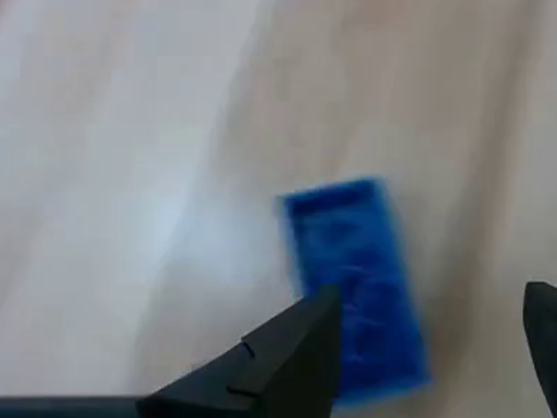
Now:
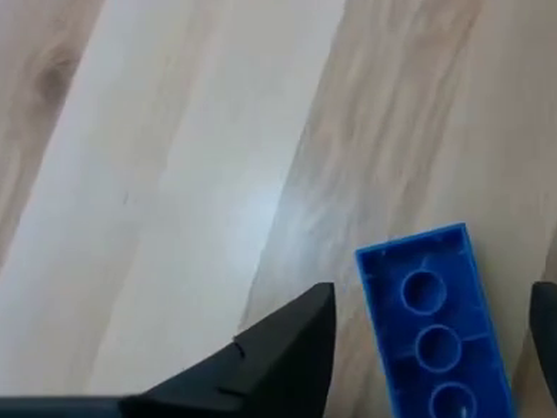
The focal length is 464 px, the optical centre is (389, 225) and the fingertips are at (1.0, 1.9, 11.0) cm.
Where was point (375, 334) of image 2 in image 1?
[298, 272]
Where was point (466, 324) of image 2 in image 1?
[380, 268]
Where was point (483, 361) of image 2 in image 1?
[393, 301]
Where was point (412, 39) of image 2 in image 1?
[334, 29]
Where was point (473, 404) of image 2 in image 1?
[381, 338]
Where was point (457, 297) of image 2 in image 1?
[373, 243]
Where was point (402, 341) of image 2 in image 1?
[321, 281]
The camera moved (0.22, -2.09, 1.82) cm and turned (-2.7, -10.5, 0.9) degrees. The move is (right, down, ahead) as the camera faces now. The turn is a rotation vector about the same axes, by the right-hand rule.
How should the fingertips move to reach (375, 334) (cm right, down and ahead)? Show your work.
In image 1: (298, 272)
Lens distortion: small
With the camera's turn undone = (298, 272) rotated by (2.7, 10.5, -0.9) degrees = (385, 250)
Parallax in y = 250 - 334 = -84 px
Pixels from centre = 250 - 225 = 25 px
Depth = (focal length * move down - pixels from centre * move ahead) / parallax = (464 * (-2.09) - 25 * 1.82) / (-84) = (-969.76 - 45.5) / (-84) = -1015.26 / (-84) = 12.1 cm
Right of the camera = (x - centre x) * depth / focal length = (375 - 389) * 12.1 / 464 = -0.4 cm
Down from the camera = (y - centre y) * depth / focal length = (334 - 225) * 12.1 / 464 = 2.8 cm
Offset = (right, down, depth) - fingertips = (-0.4, 2.8, 12.1) - (1.0, 1.9, 11.0) = (-1.4, 0.9, 1.1) cm
Would the fingertips close on that exact spot? maybe
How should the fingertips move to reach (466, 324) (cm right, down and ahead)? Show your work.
In image 1: (380, 268)
Lens distortion: small
With the camera's turn undone = (380, 268) rotated by (2.7, 10.5, -0.9) degrees = (466, 246)
Parallax in y = 246 - 324 = -78 px
Pixels from centre = 246 - 225 = 21 px
Depth = (focal length * move down - pixels from centre * move ahead) / parallax = (464 * (-2.09) - 21 * 1.82) / (-78) = (-969.76 - 38.22) / (-78) = -1007.98 / (-78) = 12.9 cm
Right of the camera = (x - centre x) * depth / focal length = (466 - 389) * 12.9 / 464 = 2.1 cm
Down from the camera = (y - centre y) * depth / focal length = (324 - 225) * 12.9 / 464 = 2.8 cm
Offset = (right, down, depth) - fingertips = (2.1, 2.8, 12.9) - (1.0, 1.9, 11.0) = (1.1, 0.9, 1.9) cm
Would the fingertips close on that exact spot? no
